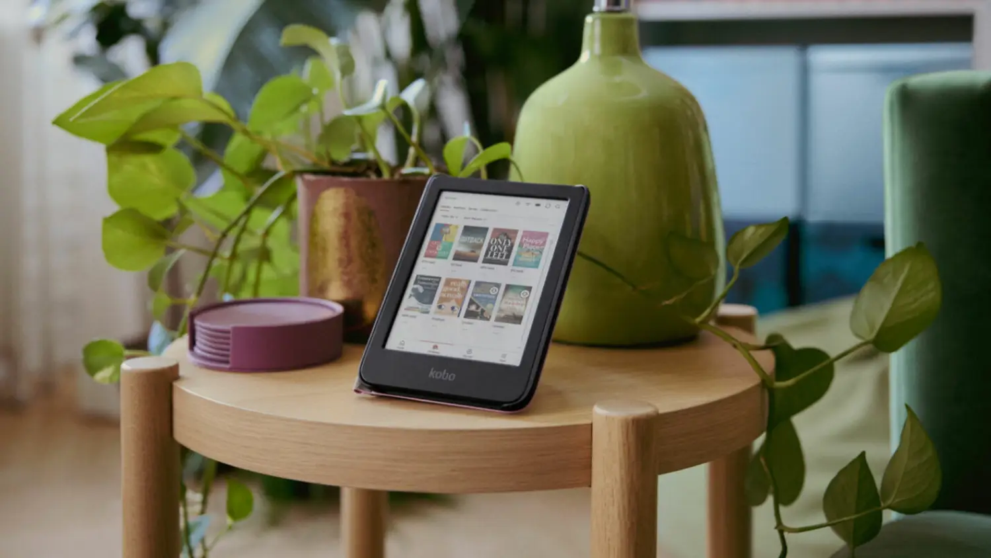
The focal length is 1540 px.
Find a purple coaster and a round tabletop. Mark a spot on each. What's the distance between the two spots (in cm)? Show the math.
Purple coaster: pixel (267, 335), depth ≈ 110.3 cm
Round tabletop: pixel (453, 435), depth ≈ 96.8 cm
Offset across the image ≈ 14.9 cm
Depth offset = 110.3 - 96.8 = 13.5 cm
Straight-line distance = √(offset across the image² + depth offset²) = √(14.9² + 13.5²) = 20.1 cm
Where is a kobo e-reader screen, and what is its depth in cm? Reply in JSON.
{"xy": [479, 277], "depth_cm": 108.3}
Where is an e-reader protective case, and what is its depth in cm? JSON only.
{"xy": [460, 300], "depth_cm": 107.7}
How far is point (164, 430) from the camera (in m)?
1.074
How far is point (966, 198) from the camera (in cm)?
131.1
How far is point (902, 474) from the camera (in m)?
1.064
